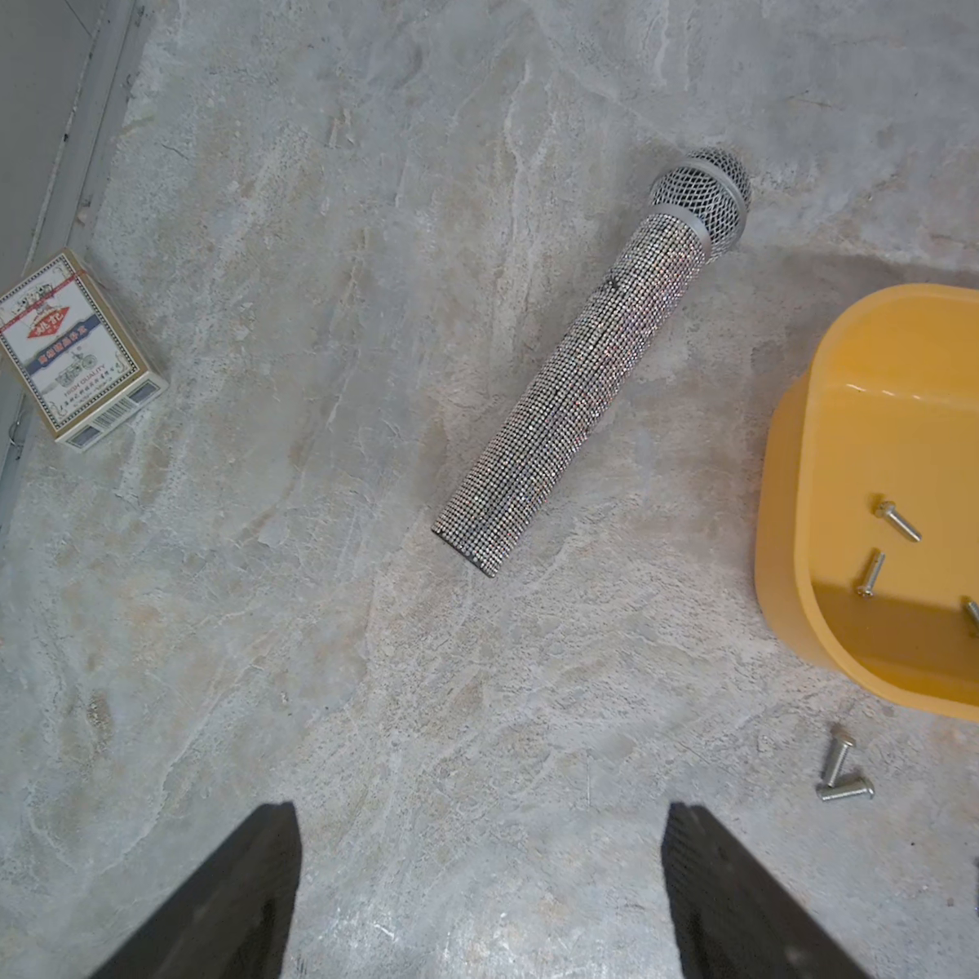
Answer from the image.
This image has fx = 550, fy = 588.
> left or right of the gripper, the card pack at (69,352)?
left
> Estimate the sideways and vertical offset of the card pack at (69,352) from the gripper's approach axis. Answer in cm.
left: 21.7 centimetres; up: 2.9 centimetres
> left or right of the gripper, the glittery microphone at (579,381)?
right
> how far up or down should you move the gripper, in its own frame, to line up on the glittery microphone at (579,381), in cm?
up: 2.4 centimetres
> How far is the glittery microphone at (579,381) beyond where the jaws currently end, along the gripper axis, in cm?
approximately 18.9 centimetres
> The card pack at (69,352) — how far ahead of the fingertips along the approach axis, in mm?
approximately 229 millimetres
